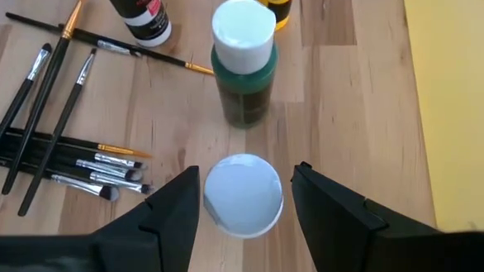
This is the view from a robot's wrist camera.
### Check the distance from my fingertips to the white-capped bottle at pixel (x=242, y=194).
11 mm

